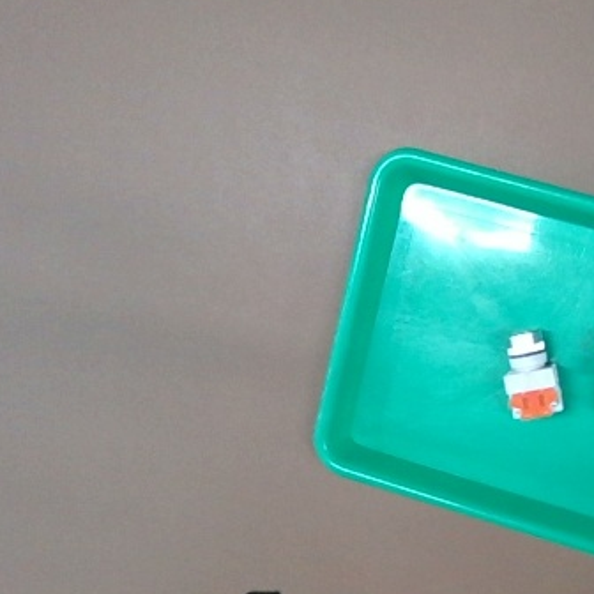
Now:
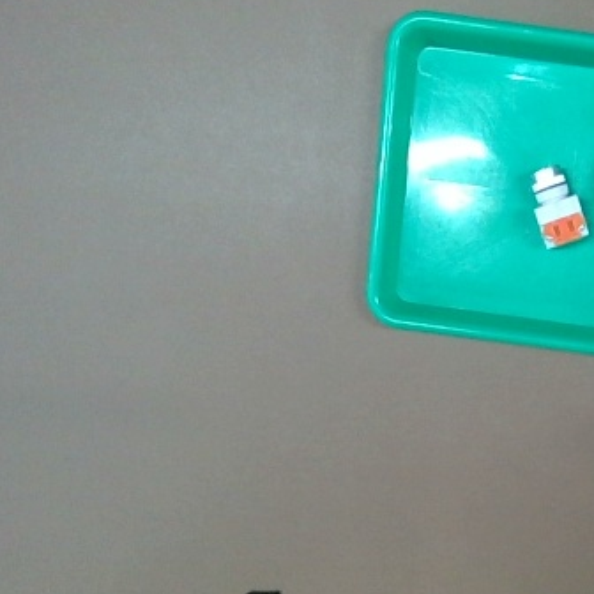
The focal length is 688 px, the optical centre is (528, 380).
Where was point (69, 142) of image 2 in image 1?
[38, 229]
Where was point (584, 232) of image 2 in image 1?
[557, 408]
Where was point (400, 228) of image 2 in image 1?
[362, 369]
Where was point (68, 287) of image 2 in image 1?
[14, 374]
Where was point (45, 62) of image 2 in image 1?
[26, 147]
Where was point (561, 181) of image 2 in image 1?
[540, 349]
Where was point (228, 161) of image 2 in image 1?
[193, 272]
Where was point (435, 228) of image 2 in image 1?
[399, 374]
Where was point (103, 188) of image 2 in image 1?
[64, 280]
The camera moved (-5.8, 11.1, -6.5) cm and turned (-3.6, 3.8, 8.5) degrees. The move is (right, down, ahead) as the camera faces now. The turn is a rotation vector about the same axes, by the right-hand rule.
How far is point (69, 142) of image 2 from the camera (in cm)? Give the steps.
Match in image 1: (38, 229)
Lens distortion: too large to triangulate
Depth by eye ≈ 58.3 cm
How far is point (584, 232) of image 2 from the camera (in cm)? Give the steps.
Match in image 1: (557, 408)
Lens distortion: small
With the camera's turn undone = (557, 408) rotated by (3.6, -3.8, -8.5) degrees = (512, 364)
Shift in y = 364 - 232 = 132 px
Pixels from centre = 364 - 380 = -16 px
Depth = (focal length × move down - pixels from centre × move ahead) / shift = (688 × 11.1 - (-16) × (-6.5)) / 132 = (7636.8 - 104) / 132 = 7532.8 / 132 = 57.1 cm
